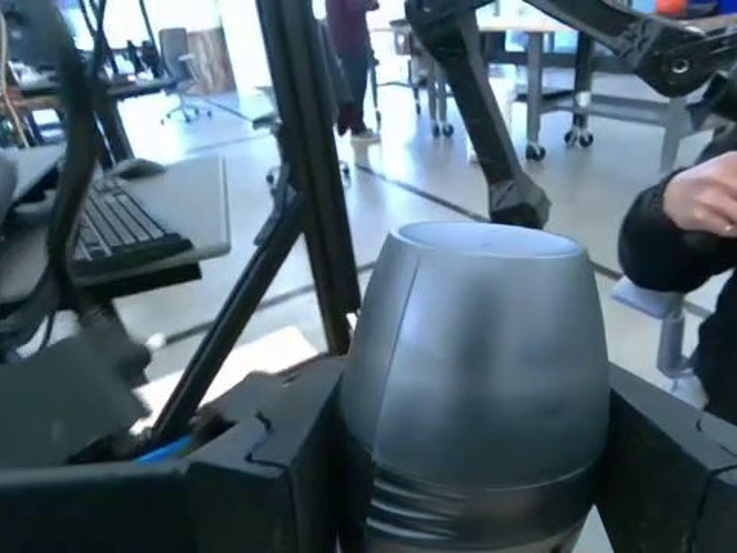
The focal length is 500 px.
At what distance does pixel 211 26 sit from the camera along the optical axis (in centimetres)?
440.8

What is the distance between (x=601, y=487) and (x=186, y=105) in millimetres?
5130

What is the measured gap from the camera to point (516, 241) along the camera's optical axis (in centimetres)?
7.9

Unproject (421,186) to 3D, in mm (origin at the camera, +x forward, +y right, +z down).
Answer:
(3570, 389, -644)

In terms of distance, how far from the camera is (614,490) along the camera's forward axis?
0.264ft

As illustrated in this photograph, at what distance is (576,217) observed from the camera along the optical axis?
2.850 meters

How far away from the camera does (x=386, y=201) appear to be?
11.073 ft

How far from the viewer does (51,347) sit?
0.477 feet

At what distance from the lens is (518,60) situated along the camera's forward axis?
374.8 centimetres

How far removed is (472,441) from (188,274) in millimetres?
781

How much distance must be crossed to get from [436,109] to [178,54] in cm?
221.5

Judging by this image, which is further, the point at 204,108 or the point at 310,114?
the point at 204,108

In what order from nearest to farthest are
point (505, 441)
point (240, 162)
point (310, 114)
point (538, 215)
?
point (505, 441), point (310, 114), point (538, 215), point (240, 162)

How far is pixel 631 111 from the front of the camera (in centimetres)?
336.0

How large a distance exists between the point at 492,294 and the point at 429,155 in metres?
4.292

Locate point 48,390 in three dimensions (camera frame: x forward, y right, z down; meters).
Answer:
(0.140, -0.085, 0.031)

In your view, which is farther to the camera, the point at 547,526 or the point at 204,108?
the point at 204,108
